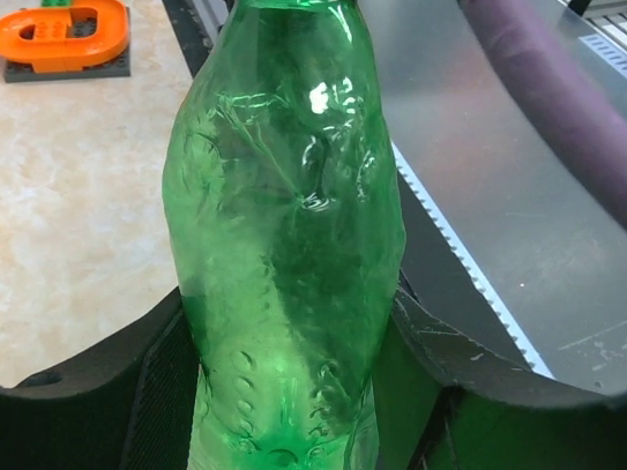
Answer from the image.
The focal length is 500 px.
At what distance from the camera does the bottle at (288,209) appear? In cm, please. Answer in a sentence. Seen from the camera, the bottle at (288,209) lies at a depth of 9.3 centimetres.
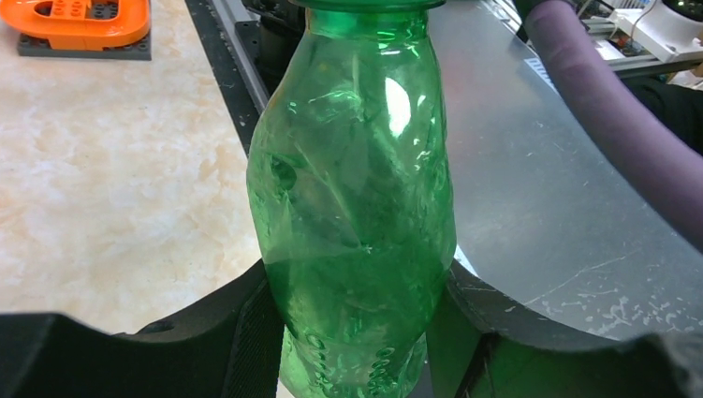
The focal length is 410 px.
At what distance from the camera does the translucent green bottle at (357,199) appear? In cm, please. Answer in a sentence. Seen from the camera, the translucent green bottle at (357,199) lies at a depth of 8.8 centimetres.
